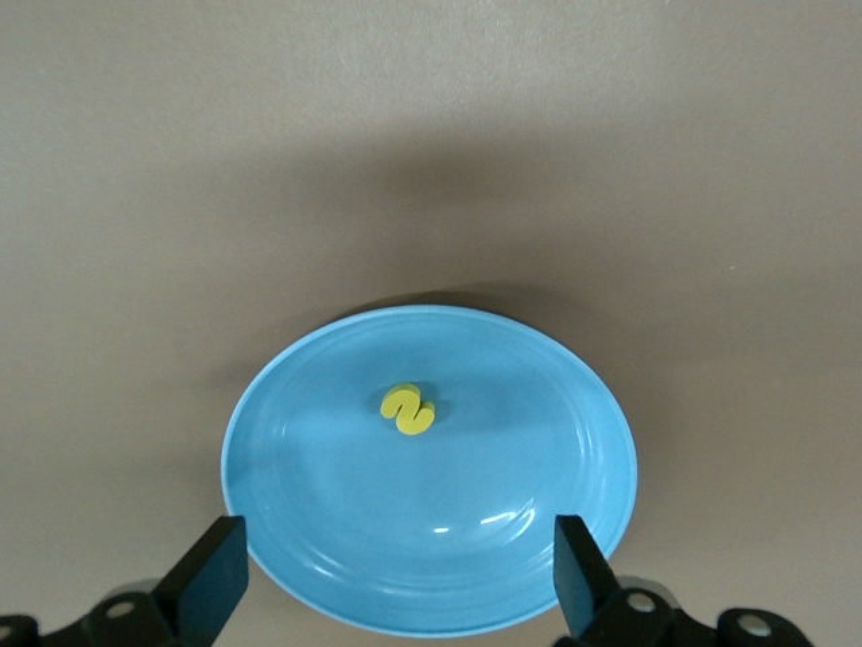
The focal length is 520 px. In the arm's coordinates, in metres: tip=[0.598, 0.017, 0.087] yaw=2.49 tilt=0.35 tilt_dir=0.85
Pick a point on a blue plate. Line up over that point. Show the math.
Blue plate: at (527, 458)
Where the gripper would land: (416, 383)
Offset right in the image ≈ 0.054 m
Offset up in the image ≈ -0.044 m
Image right, in the arm's axes = (cos(yaw), sin(yaw)) = (cos(2.49), sin(2.49)) = (-0.795, 0.606)
Image up, in the arm's axes = (-sin(yaw), cos(yaw)) = (-0.606, -0.795)
Move = offset right × image right + offset up × image up = 0.054 × (-0.795, 0.606) + (-0.044) × (-0.606, -0.795) = (-0.016, 0.068) m
New position = tip + move = (0.598, 0.017) + (-0.016, 0.068) = (0.582, 0.085) m
Length of the move = √((-0.016)² + 0.068²) = 0.070 m
Lined up before the move (within 0.02 m)? 0.070 ≥ 0.02, so no
